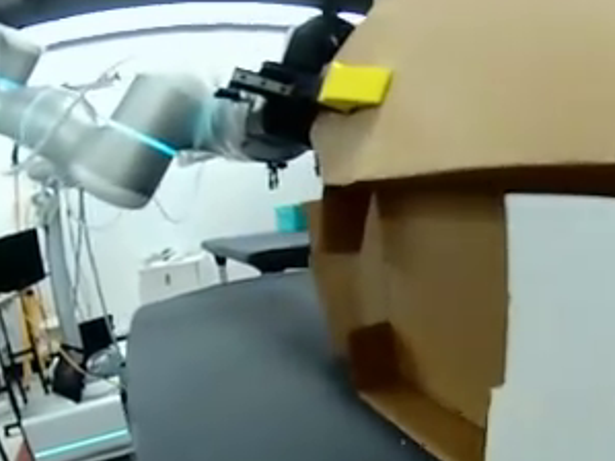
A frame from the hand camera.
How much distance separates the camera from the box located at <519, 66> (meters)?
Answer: Roughly 0.137m.
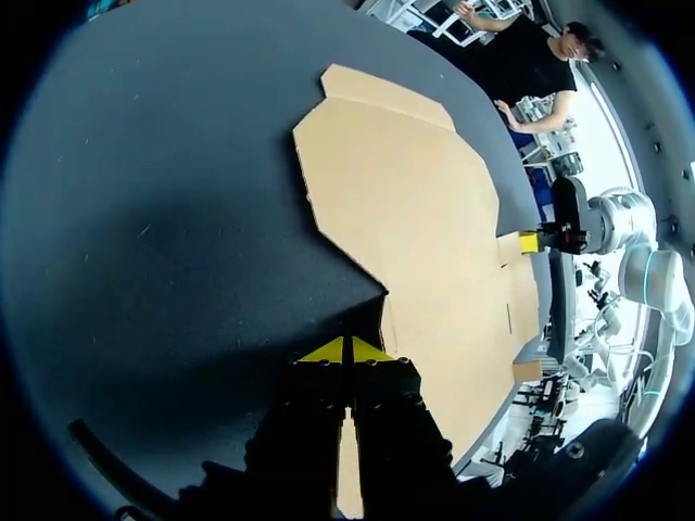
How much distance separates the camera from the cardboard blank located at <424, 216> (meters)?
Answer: Roughly 0.160m.
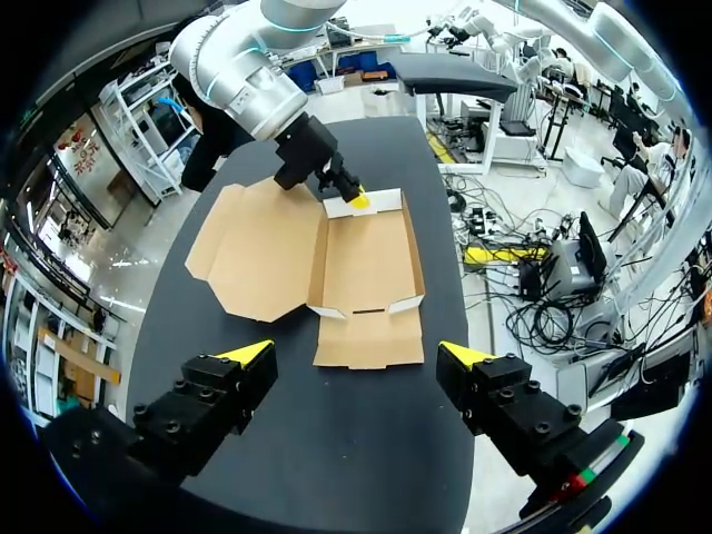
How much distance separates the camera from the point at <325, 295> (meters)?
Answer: Roughly 0.344m.
